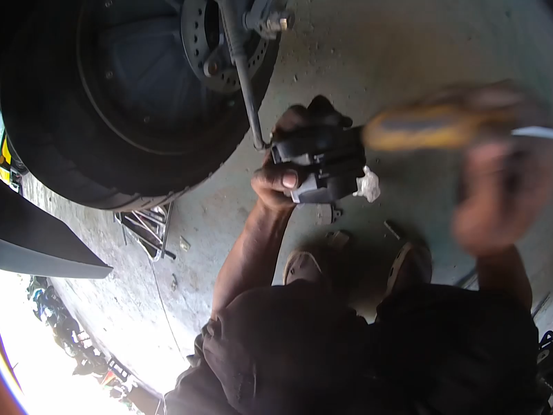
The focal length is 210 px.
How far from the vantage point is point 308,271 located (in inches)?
17.70

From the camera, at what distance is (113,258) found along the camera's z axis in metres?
0.75

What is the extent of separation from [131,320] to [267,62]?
4.337 ft

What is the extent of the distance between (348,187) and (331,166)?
0.03 meters

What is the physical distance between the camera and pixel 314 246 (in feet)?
1.51

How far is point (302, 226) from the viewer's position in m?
0.47

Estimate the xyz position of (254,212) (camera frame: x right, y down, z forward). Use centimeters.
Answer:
(-2.8, 0.6, 27.5)

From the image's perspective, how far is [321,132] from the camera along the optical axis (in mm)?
171

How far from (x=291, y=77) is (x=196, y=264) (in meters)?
0.56

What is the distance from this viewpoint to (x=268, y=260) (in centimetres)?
30.5

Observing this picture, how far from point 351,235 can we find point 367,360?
1.079 ft

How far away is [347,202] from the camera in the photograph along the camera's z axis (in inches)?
16.89

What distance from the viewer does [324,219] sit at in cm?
44.7

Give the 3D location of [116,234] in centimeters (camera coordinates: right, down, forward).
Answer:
(-64.5, 9.9, 67.8)

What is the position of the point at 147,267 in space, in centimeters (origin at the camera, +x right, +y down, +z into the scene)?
(-48.5, 21.6, 67.1)

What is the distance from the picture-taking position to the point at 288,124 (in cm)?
19.4

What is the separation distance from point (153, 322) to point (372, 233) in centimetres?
99.4
